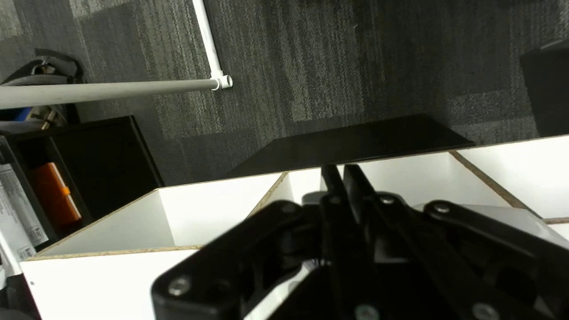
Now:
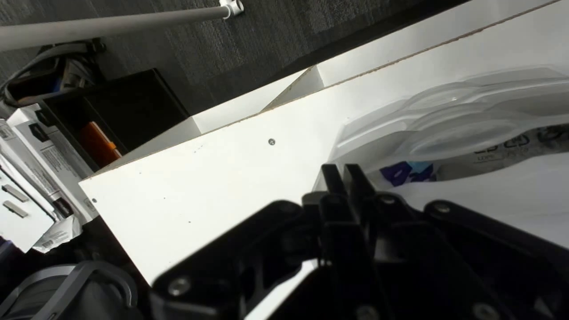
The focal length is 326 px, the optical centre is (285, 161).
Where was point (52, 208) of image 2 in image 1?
out of view
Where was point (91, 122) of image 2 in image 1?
[50, 163]
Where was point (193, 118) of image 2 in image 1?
[159, 191]
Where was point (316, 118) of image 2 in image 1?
hidden
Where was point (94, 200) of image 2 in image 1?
[32, 282]
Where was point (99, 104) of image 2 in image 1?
[64, 146]
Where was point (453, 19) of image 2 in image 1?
[413, 165]
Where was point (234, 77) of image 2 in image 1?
[209, 141]
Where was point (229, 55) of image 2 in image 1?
[209, 121]
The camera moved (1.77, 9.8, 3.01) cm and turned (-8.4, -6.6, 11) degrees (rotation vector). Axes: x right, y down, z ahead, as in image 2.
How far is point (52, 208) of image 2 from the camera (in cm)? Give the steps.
Same point in image 1: out of view, so can't triangulate
Depth ~ 76.5 cm
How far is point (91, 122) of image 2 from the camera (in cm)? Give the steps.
Same point in image 1: (50, 163)
Lens distortion: small
With the camera's turn undone = (50, 163) rotated by (8.4, 6.6, -11) degrees = (103, 155)
Shift in y = 155 - 122 = 33 px
Pixels from centre = 155 - 161 = -6 px
Depth = (focal length * move down - pixels from centre * move ahead) / shift = (326 * 9.8 - (-6) * 3.01) / 33 = (3194.8 - (-18.06)) / 33 = 3212.86 / 33 = 97.4 cm
